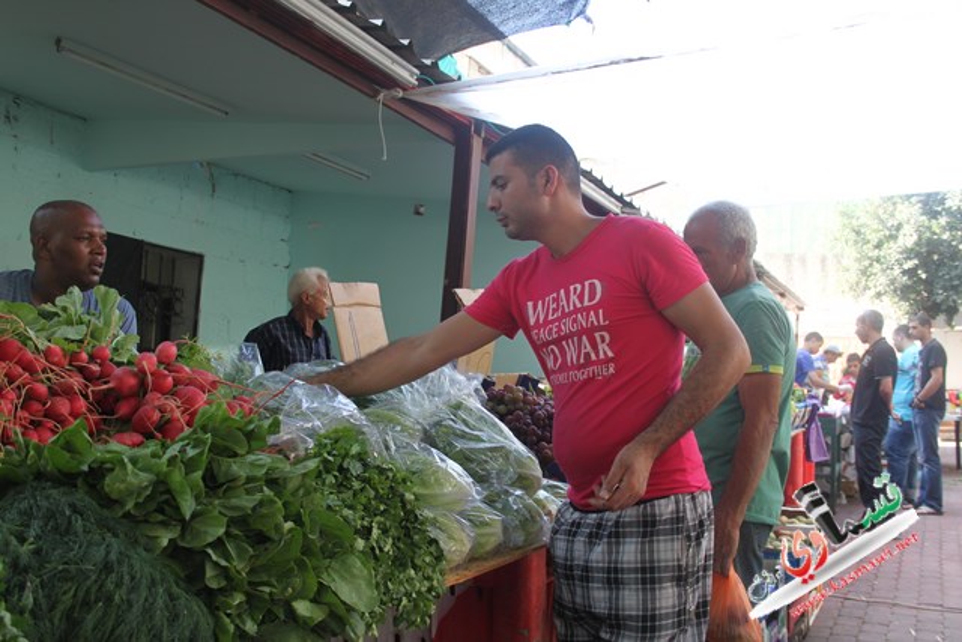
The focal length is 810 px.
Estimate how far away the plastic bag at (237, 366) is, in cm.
295.3
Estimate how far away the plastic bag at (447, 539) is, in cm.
222.3
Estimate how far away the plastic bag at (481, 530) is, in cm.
242.4
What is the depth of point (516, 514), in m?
2.648
